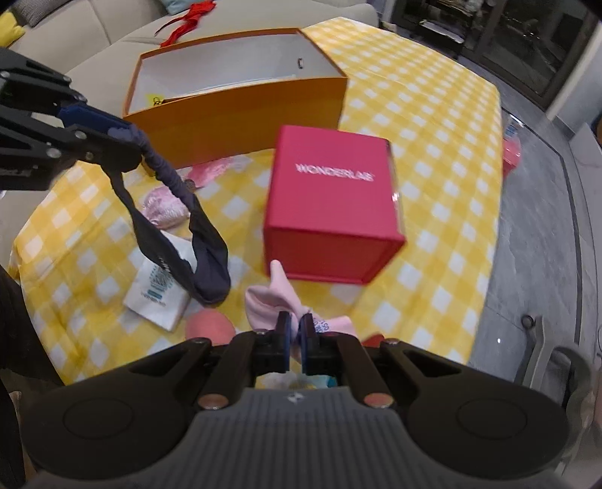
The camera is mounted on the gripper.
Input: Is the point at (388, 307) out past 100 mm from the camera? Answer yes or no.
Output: yes
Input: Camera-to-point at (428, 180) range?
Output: around 386 mm
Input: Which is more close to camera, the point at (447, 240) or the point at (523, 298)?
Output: the point at (447, 240)
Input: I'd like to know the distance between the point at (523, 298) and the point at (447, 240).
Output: around 737 mm
